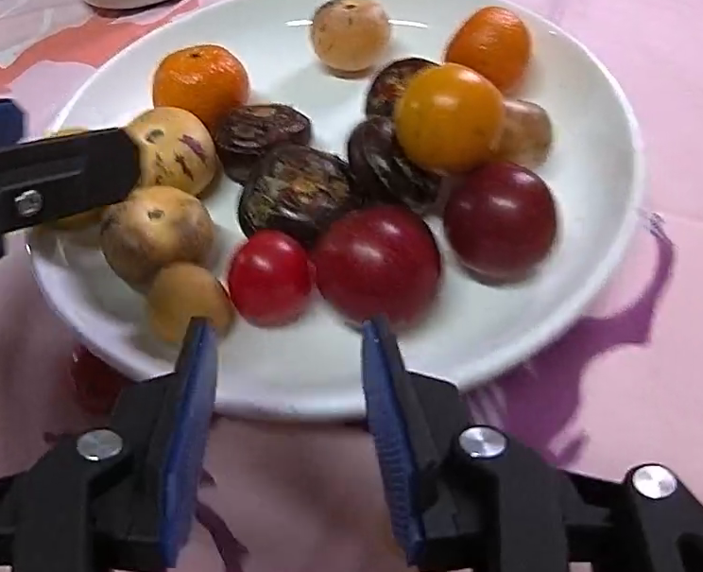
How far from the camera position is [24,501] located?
6.6 cm

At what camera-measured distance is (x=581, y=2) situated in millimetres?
302

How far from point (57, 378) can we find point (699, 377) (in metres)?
0.234

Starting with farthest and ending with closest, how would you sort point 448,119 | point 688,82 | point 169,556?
point 688,82 > point 448,119 > point 169,556

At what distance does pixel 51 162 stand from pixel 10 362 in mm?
130

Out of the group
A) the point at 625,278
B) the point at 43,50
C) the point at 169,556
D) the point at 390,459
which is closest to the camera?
the point at 169,556

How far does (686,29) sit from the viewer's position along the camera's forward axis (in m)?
0.282

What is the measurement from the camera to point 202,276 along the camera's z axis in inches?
7.23

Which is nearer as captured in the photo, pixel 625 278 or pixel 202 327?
pixel 202 327

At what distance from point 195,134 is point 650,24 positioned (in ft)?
0.880

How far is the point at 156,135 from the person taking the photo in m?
0.217

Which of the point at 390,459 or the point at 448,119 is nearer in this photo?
the point at 390,459

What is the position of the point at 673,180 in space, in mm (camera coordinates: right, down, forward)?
(144, -41, 227)

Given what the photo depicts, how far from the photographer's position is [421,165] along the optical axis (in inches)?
7.62

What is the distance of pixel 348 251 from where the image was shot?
0.175 metres

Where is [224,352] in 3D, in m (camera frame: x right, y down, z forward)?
(-0.043, 0.023, 0.195)

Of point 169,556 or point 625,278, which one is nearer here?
point 169,556

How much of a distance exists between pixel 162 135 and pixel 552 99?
172mm

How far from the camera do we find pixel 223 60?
24.1 cm

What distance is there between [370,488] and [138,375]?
7.7 cm

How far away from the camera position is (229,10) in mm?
293

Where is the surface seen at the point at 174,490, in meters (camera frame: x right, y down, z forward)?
(-0.025, 0.030, 0.078)

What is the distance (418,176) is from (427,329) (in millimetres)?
53
